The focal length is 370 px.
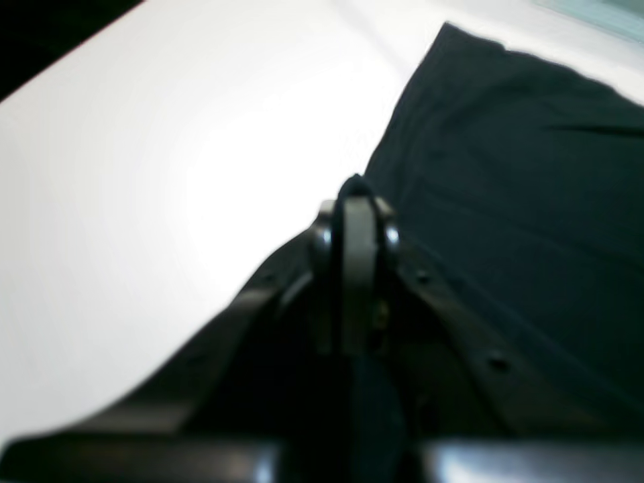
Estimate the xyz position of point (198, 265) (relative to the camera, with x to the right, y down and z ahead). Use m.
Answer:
(-0.068, 0.014, 0.206)

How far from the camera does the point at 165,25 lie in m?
0.335

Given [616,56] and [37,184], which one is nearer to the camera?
[37,184]

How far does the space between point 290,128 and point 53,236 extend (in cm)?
16.1

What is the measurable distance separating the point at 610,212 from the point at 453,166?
116 mm

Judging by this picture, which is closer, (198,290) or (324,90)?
(198,290)

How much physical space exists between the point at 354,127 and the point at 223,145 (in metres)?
0.096

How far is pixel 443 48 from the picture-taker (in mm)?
343

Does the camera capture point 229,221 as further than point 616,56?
No

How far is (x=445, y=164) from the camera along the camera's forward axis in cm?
26.1

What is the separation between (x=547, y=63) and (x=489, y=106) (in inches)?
4.28

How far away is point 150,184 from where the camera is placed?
0.236 metres

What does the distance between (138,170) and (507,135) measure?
0.895ft

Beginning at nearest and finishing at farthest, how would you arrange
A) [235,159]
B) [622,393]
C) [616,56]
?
[622,393]
[235,159]
[616,56]

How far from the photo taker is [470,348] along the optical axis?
62mm

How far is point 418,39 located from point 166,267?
31.0cm

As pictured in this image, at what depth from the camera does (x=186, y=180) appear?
238 millimetres

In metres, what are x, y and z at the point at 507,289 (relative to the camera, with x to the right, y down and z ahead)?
(0.112, 0.029, 0.212)

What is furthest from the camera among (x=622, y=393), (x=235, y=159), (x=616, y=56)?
(x=616, y=56)

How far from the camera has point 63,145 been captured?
0.819 ft

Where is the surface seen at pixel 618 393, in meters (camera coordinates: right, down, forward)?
(0.158, 0.081, 0.181)

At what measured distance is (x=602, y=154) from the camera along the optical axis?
0.278m

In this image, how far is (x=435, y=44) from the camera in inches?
13.58
